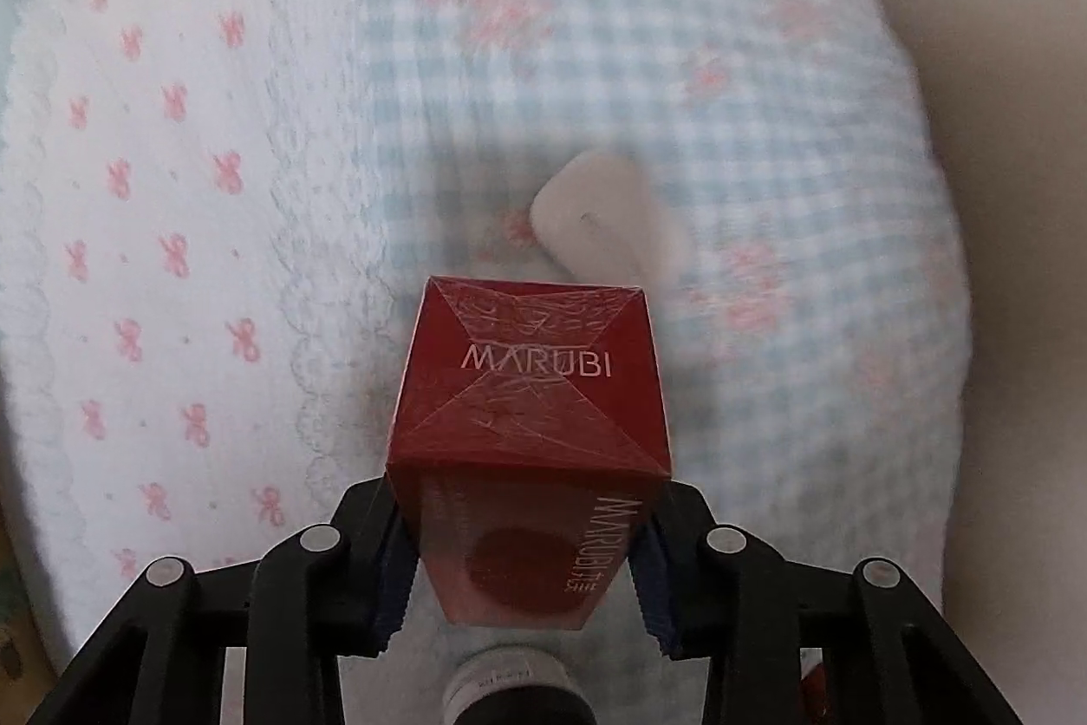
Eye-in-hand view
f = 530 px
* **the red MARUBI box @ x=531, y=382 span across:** 4 centimetres
